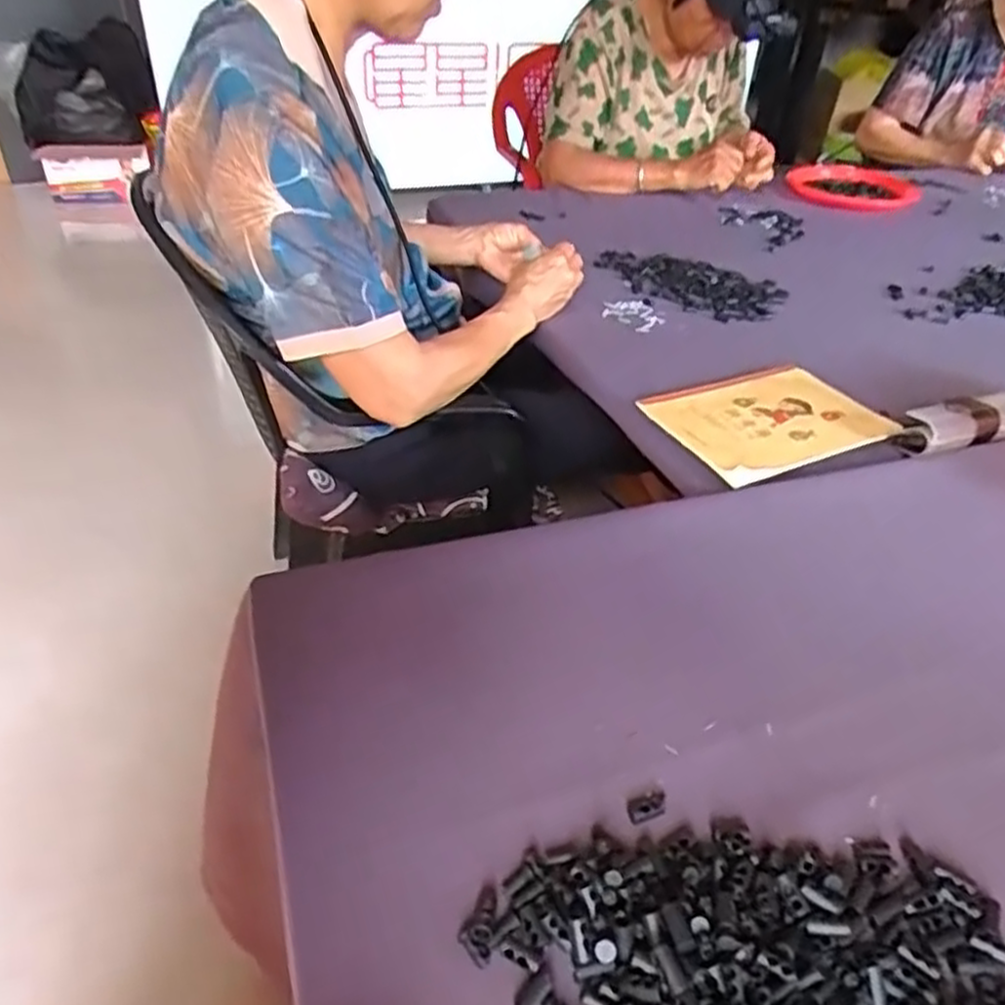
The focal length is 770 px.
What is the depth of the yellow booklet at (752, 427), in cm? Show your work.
Edges: (636, 401), (902, 432)
Physical size: about 25.6 cm
Apparent size = sqrt((902 - 636)^2 + (432 - 401)^2) = 268 px
Distance = focal length * physical size / apparent size = 770 * 25.6 / 268 = 73.6 cm
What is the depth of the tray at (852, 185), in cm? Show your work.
Edges: (785, 178), (920, 198)
Physical size: about 25.7 cm
Apparent size = sqrt((920 - 785)^2 + (198 - 178)^2) = 136 px
Distance = focal length * physical size / apparent size = 770 * 25.7 / 136 = 145.5 cm
